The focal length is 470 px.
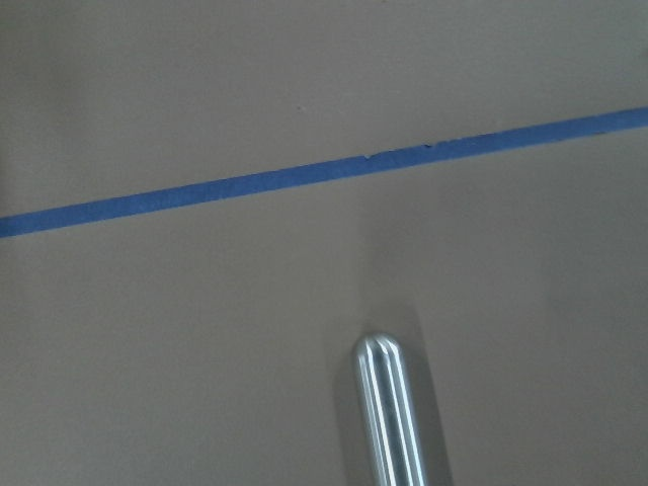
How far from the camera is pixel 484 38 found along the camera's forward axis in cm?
24.3

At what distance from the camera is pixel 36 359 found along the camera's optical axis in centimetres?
22.7

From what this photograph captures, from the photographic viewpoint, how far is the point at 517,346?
233 millimetres

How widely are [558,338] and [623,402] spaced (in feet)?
0.147

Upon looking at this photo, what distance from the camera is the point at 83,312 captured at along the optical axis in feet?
0.750

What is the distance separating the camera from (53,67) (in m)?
0.236

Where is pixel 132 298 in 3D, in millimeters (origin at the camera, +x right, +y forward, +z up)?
(-94, 230, -26)

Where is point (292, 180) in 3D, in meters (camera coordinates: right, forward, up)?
(-0.016, 0.235, 0.033)

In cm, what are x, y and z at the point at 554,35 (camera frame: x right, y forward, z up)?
(11.9, 24.4, 10.9)

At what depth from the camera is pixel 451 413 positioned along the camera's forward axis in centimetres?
22.9

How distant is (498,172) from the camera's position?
0.238m

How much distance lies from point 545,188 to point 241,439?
0.641 feet

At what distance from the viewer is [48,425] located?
22.5cm

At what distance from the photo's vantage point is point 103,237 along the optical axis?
231 mm

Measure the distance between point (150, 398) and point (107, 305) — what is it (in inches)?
1.95

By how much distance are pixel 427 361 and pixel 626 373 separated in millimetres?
100

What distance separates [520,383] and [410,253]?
8.3 centimetres

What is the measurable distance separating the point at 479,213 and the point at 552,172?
43mm
